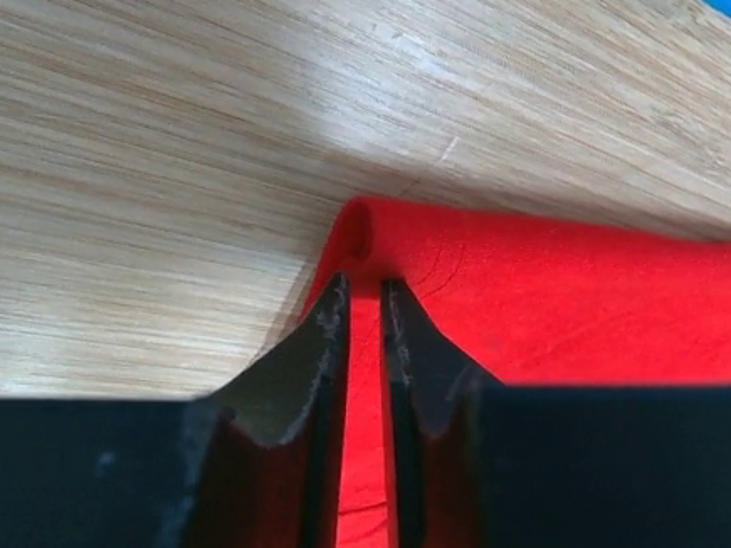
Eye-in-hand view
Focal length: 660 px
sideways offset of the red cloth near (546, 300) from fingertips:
Right: 48 millimeters.
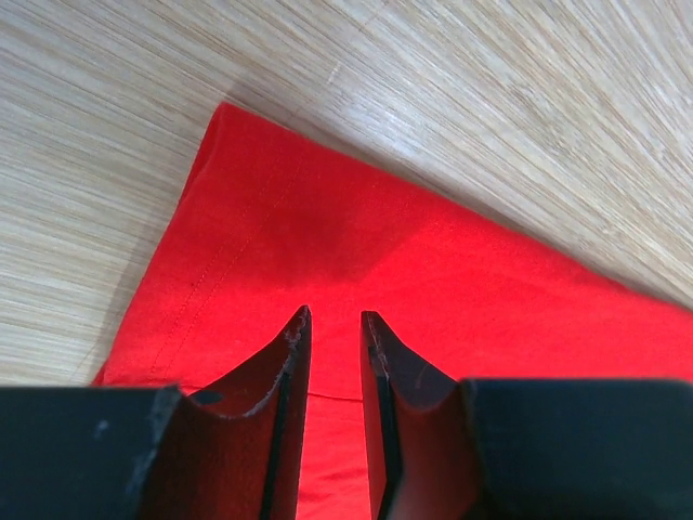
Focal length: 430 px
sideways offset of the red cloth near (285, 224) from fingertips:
Left: 17 millimeters.
